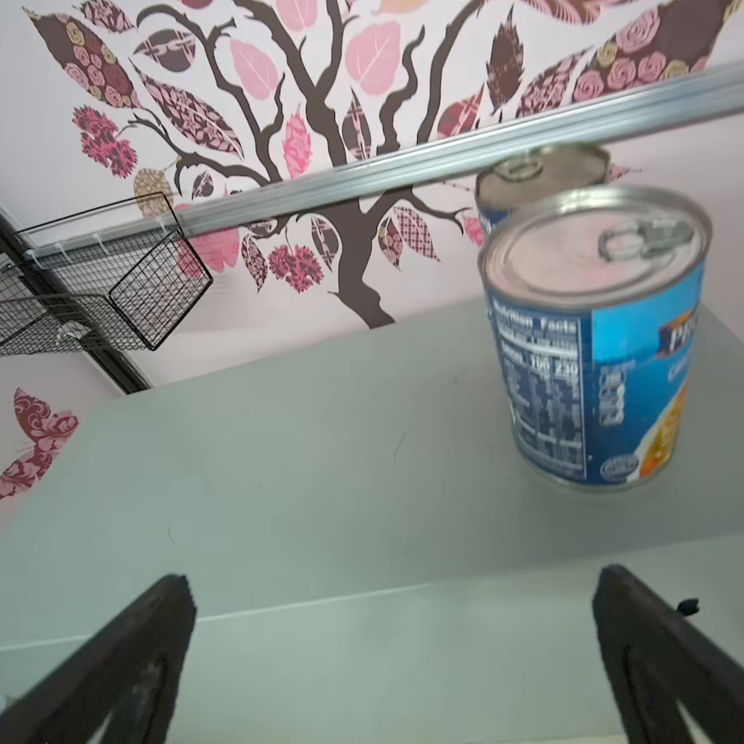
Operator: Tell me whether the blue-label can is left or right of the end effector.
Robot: right
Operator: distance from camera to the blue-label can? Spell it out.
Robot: sixteen centimetres
